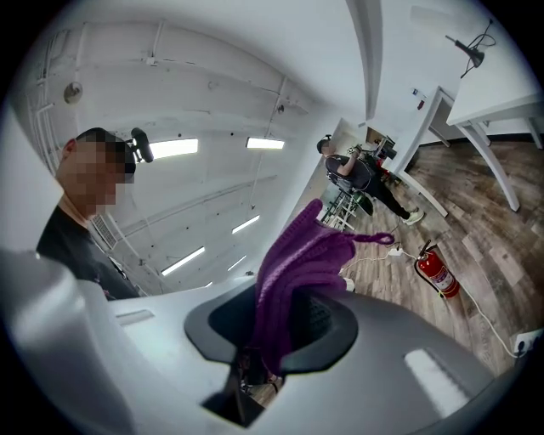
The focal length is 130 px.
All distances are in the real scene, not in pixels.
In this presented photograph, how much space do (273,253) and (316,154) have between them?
423.7cm

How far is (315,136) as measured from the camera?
3408 mm

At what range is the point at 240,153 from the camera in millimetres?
2887

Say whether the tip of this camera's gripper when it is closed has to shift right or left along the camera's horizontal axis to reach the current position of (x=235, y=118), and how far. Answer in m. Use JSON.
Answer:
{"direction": "left", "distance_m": 0.755}

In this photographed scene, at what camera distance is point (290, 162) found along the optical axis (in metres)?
4.255

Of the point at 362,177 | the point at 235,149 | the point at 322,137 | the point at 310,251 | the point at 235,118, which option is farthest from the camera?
the point at 322,137

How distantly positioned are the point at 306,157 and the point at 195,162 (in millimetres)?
3187

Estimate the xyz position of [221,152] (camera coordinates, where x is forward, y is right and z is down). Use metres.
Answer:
(2.477, -1.138, -1.355)

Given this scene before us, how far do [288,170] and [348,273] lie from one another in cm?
369.3

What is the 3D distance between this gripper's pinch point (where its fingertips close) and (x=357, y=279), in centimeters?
222.1

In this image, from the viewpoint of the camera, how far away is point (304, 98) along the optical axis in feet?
8.427

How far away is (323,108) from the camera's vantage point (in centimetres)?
289.6

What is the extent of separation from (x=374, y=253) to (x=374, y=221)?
1193 millimetres

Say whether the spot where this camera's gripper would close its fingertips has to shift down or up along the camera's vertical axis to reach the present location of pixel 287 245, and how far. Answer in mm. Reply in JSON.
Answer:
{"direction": "up", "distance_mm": 30}

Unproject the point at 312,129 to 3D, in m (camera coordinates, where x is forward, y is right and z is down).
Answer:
(3.366, 1.144, -2.598)

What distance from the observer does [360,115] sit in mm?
2233

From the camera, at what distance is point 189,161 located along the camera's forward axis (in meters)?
2.063

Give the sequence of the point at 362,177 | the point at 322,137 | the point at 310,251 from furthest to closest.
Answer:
the point at 322,137
the point at 362,177
the point at 310,251

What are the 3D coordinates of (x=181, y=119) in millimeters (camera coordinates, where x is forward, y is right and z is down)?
(1414, -1410, -1461)

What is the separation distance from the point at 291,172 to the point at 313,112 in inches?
80.99

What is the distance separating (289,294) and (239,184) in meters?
3.854

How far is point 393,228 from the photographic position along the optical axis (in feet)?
5.213

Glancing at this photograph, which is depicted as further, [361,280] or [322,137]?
[322,137]

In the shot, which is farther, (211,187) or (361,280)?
(211,187)

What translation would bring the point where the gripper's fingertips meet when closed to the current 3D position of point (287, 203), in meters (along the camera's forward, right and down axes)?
(4.938, 0.535, -0.531)

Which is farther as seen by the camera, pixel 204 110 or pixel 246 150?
pixel 246 150

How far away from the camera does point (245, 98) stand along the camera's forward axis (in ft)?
6.056
